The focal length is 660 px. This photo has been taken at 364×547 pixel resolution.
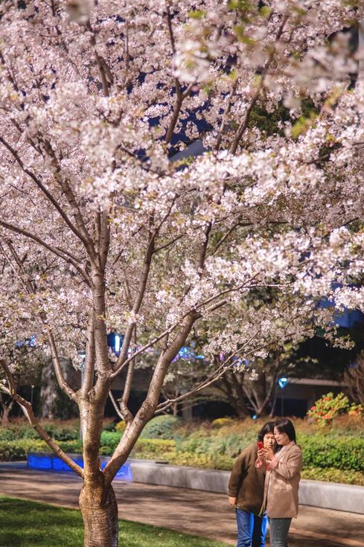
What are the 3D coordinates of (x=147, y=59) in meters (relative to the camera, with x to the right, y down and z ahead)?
(-0.36, -2.20, 6.89)

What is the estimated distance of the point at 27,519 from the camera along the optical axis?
1034cm

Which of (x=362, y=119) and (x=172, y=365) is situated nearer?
(x=362, y=119)

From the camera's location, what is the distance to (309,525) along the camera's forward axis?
36.2 feet

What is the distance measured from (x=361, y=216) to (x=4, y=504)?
8381 millimetres

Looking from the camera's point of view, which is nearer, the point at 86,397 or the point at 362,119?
the point at 362,119

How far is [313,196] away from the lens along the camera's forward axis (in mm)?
7433

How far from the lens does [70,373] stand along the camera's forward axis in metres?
31.2

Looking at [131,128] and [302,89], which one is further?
[302,89]

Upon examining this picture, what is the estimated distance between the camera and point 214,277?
240 inches

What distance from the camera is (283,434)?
7061mm

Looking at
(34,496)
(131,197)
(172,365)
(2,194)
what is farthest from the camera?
(172,365)

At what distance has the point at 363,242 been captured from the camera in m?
5.35

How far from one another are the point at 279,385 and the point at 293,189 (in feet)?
73.8

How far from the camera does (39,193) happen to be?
25.5ft

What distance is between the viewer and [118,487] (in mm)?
15975

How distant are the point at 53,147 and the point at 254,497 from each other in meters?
4.38

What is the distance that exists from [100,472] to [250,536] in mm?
1936

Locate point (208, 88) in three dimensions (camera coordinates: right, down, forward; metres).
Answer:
(0.20, -1.38, 4.99)

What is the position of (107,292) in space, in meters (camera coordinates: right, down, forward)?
(-1.07, 0.28, 9.44)

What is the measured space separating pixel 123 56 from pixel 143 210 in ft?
7.11

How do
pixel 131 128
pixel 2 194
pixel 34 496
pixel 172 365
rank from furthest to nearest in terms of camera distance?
pixel 172 365 → pixel 34 496 → pixel 2 194 → pixel 131 128

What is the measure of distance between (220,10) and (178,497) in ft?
36.7
